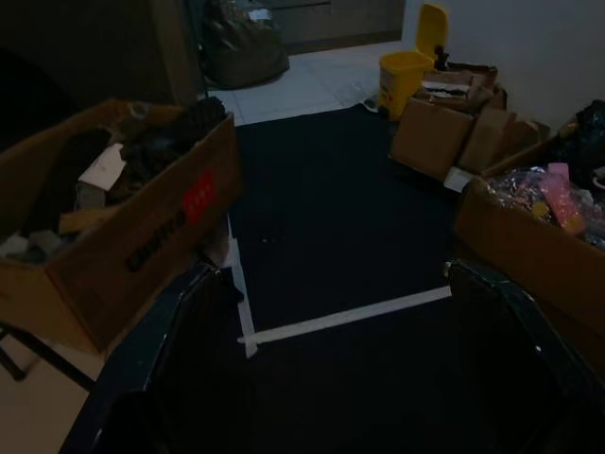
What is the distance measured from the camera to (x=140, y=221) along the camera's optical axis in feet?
1.904

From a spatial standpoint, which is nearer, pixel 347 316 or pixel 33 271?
pixel 33 271

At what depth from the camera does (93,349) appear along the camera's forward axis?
563mm

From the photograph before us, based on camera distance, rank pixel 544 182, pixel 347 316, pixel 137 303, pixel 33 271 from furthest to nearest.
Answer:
pixel 347 316 > pixel 544 182 > pixel 137 303 > pixel 33 271

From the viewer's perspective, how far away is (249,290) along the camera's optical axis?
3.833 ft

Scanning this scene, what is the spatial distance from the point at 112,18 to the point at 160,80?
6.28 inches

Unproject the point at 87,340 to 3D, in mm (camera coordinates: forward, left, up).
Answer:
(546, 308, -160)

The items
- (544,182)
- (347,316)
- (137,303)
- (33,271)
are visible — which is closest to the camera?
(33,271)

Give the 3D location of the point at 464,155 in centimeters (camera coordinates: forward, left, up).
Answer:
(131.5, -54.6, 24.8)

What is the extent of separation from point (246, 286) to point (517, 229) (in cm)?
75.2

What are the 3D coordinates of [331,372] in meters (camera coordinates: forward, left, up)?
(0.950, -0.066, -0.354)

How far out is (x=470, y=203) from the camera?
0.975 metres

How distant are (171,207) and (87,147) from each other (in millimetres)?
230

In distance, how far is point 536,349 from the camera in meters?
0.074

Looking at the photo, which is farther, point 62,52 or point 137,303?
point 62,52

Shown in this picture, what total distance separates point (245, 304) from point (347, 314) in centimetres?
29.8

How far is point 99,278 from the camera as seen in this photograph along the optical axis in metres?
0.532

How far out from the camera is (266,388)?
0.931 metres

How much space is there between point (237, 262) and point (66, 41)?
735 mm

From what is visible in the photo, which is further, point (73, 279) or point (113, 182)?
point (113, 182)

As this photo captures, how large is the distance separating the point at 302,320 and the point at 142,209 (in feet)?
2.028

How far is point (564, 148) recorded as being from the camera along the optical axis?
1.008m

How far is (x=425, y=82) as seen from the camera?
4.569 feet
